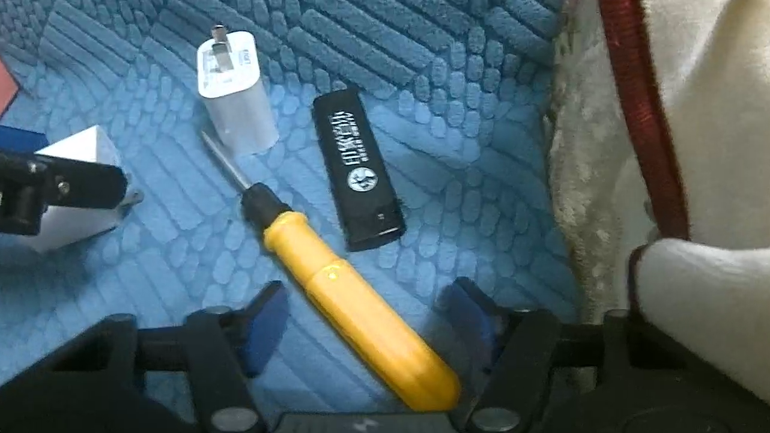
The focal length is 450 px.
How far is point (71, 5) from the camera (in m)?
0.204
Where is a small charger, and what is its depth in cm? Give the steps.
Location: (234, 96)
Opposite edges: (200, 98), (263, 82)
Apparent size = sqrt((263 - 200)^2 + (98 - 82)^2) = 65 px
True size ≈ 2.8 cm
Depth = focal length * true size / apparent size = 450 * 2.8 / 65 = 19.4 cm
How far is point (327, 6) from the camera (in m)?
0.192
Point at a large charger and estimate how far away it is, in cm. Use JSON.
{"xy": [83, 226], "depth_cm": 18.0}
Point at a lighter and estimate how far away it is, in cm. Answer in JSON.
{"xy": [360, 174], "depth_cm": 19.1}
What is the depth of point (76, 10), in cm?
20.6
